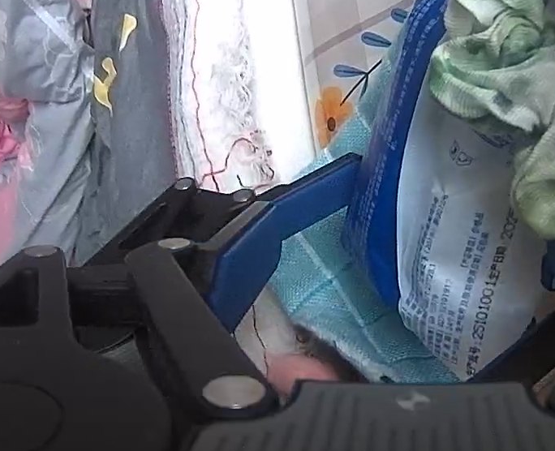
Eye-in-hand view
**Question:** Is the camera more than 7 centimeters away from the spot at pixel (535, 57)?
**Answer:** yep

**Question:** Find the distance between the spot at pixel (207, 342) and the camera.
**Answer:** 7.5 centimeters

**Question:** The spot at pixel (204, 345) vs the spot at pixel (430, 191): is the first one farther from the camera?
**Answer:** nope

**Question:** Is the spot at pixel (301, 40) more in the foreground than the spot at pixel (7, 159)?
**Answer:** yep

**Question:** How far is the spot at pixel (7, 159) away from the spot at pixel (204, 345)?
**Answer:** 136.7 centimeters

**Question:** What's the distance to the spot at pixel (88, 122) from the camera position?
**Answer:** 87.0 centimeters

**Question:** In three-dimensional space, how far apart are the spot at pixel (301, 40) and the spot at pixel (207, 342)?
**Answer:** 25.0 centimeters

